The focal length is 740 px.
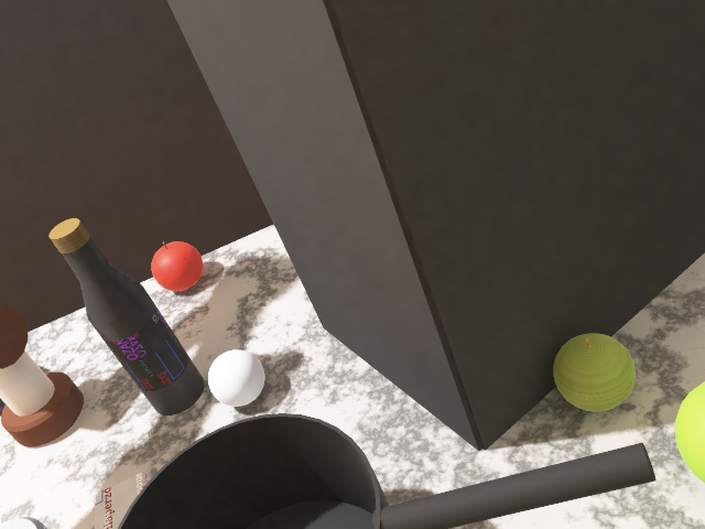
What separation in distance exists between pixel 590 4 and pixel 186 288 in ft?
1.99

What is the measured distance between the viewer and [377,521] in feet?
1.54

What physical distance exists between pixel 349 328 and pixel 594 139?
0.966 feet

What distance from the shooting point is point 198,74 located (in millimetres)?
1178

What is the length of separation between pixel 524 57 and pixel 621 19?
0.10 metres

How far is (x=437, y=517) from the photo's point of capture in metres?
0.45

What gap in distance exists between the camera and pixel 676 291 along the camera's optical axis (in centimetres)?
68.8

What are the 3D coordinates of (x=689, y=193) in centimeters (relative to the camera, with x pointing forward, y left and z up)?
(65.8, -30.0, 6.3)

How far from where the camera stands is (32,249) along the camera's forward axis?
4.140 ft

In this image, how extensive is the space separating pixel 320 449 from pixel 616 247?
0.30 m

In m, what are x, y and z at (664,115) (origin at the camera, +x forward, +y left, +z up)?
(0.593, -0.251, 0.120)

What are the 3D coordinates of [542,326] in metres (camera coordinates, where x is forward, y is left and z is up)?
(0.603, -0.155, -0.051)

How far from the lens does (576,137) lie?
0.54 meters

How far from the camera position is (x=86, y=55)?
111.7 centimetres

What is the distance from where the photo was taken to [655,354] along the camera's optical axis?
2.104ft

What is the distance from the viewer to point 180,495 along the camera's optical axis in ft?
1.89
